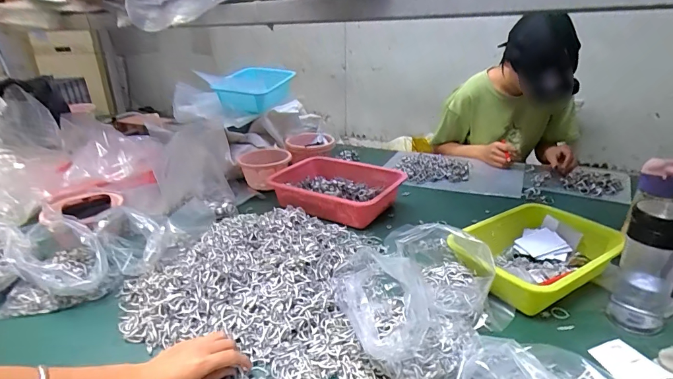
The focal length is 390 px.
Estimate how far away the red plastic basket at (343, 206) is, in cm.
96.7
